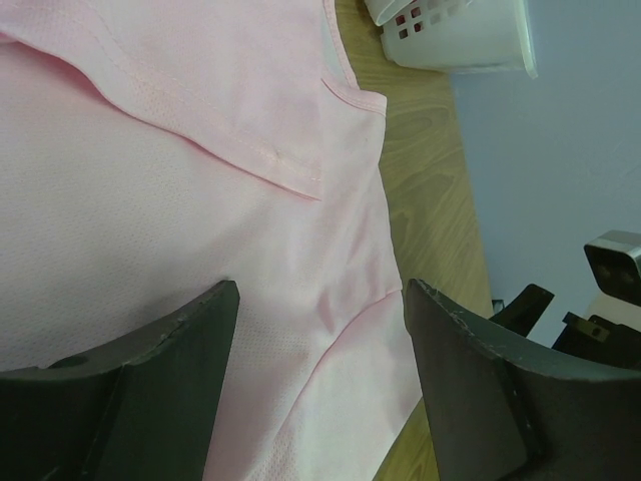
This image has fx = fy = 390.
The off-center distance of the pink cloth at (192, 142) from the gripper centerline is 1.8 in to the left.
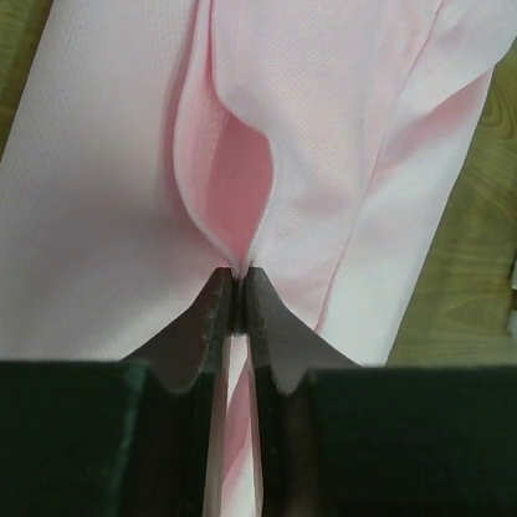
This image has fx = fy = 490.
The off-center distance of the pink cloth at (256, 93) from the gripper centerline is 0.3 in to the right.
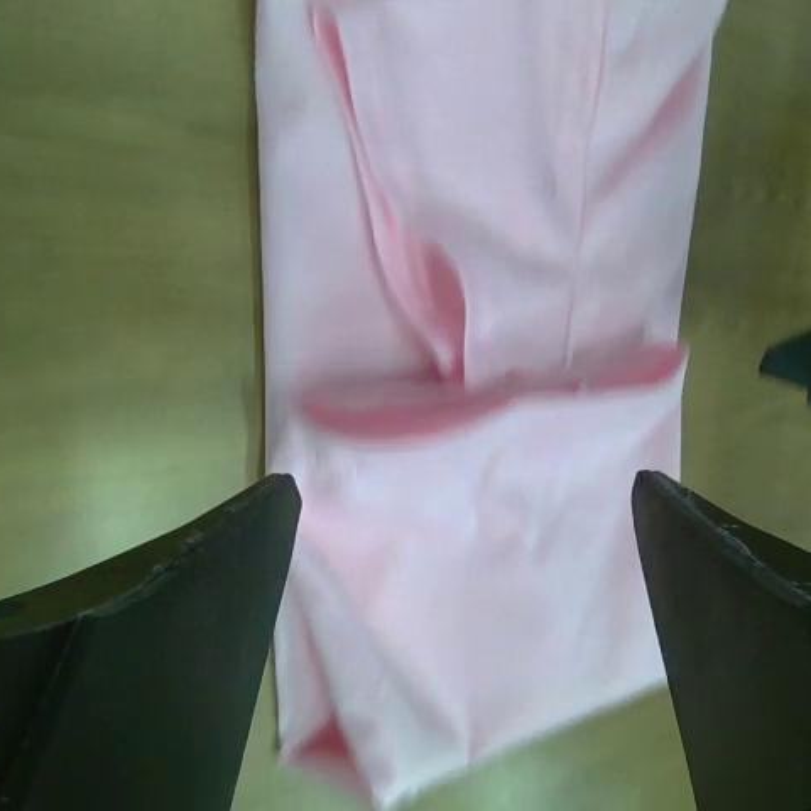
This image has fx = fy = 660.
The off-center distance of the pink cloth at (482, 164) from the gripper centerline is 0.3 in to the right.
